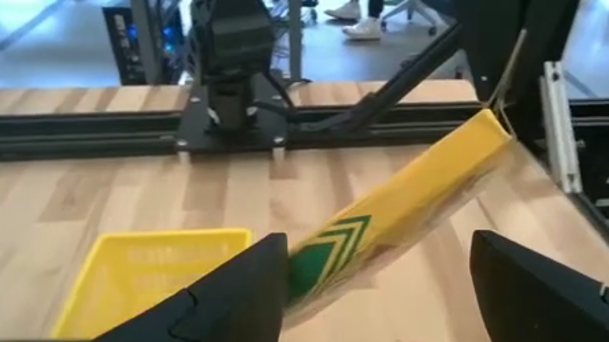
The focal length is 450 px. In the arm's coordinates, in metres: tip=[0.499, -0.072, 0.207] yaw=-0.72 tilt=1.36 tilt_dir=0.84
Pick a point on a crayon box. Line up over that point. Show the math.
Crayon box: pixel (397, 216)
Where the gripper would land: (386, 251)
Offset right in the image ≈ 0.002 m
Offset up in the image ≈ 0.002 m
Image right, in the arm's axes = (cos(yaw), sin(yaw)) = (cos(-0.72), sin(-0.72)) = (0.752, -0.659)
Image up, in the arm's axes = (-sin(yaw), cos(yaw)) = (0.659, 0.752)
Move = offset right · image right + offset up · image up = 0.002 · (0.752, -0.659) + 0.002 · (0.659, 0.752) = (0.003, 0.000) m
Target = tip + move = (0.499, -0.072) + (0.003, 0.000) = (0.502, -0.072) m
Distance to move = √(0.003² + 0.000²) = 0.003 m
Lined up to begin with (within 0.02 m)? 0.003 < 0.02, so yes
